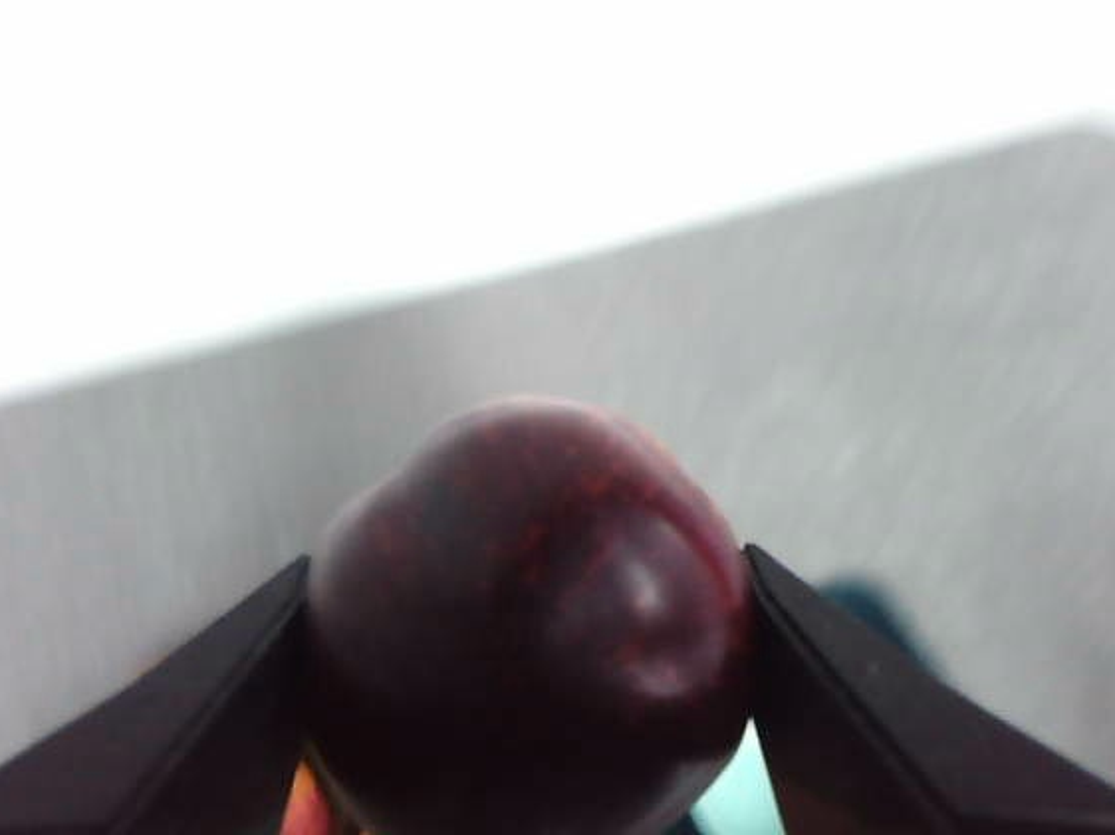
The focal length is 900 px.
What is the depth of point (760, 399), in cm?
71.7
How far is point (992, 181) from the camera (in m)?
0.898
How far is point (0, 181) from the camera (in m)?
0.551
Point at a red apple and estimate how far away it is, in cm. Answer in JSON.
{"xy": [528, 605], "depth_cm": 9.3}
